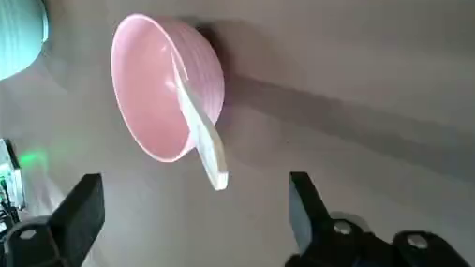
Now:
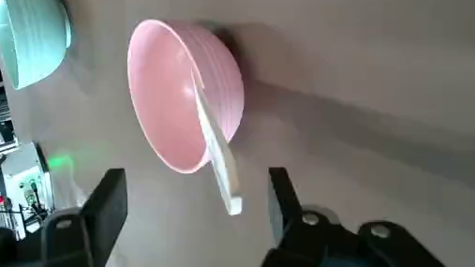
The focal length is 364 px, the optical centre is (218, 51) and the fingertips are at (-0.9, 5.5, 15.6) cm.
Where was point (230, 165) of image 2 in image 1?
[217, 146]
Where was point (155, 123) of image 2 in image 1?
[138, 114]
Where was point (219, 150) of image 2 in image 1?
[206, 134]
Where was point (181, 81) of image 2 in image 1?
[164, 74]
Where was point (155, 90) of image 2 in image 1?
[139, 83]
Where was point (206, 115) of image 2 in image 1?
[192, 104]
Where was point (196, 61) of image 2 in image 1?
[180, 54]
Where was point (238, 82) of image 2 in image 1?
[219, 76]
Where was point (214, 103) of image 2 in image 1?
[197, 94]
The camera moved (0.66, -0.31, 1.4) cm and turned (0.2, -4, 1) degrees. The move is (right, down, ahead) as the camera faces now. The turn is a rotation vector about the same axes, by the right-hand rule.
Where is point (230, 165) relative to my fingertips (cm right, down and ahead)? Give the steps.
Same point in image 1: (217, 146)
Lens distortion: small
Corrected for the turn = (217, 146) rotated by (-0.2, 4, -1) degrees = (244, 147)
Parallax in y = 147 - 165 = -18 px
Pixels from centre = 147 - 51 = 96 px
Depth = (focal length · move down - pixels from centre · move ahead) / parallax = (364 · (-0.31) - 96 · 1.4) / (-18) = (-112.84 - 134.4) / (-18) = -247.24 / (-18) = 13.7 cm
Right of the camera = (x - centre x) · depth / focal length = (230 - 218) · 13.7 / 364 = 0.5 cm
Down from the camera = (y - centre y) · depth / focal length = (165 - 51) · 13.7 / 364 = 4.3 cm
From the fingertips = (right, down, depth) - fingertips = (0.5, 4.3, 13.7) - (-0.9, 5.5, 15.6) = (1.4, -1.2, -1.9) cm
Between the fingers? maybe
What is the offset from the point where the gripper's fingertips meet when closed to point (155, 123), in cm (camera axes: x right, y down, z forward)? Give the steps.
Same point in image 1: (138, 114)
Lens distortion: small
Corrected for the turn = (138, 114) rotated by (-0.2, 4, -1) degrees = (165, 116)
Parallax in x = 165 - 155 = 10 px
Pixels from centre = 165 - 218 = -53 px
Depth = (focal length · move right - pixels from centre · move ahead) / parallax = (364 · 0.66 - (-53) · 1.4) / 10 = (240.24 - (-74.2)) / 10 = 314.44 / 10 = 31.4 cm
Right of the camera = (x - centre x) · depth / focal length = (155 - 218) · 31.4 / 364 = -5.4 cm
Down from the camera = (y - centre y) · depth / focal length = (123 - 51) · 31.4 / 364 = 6.2 cm
From the fingertips = (right, down, depth) - fingertips = (-5.4, 6.2, 31.4) - (-0.9, 5.5, 15.6) = (-4.5, 0.7, 15.8) cm
Between the fingers? no
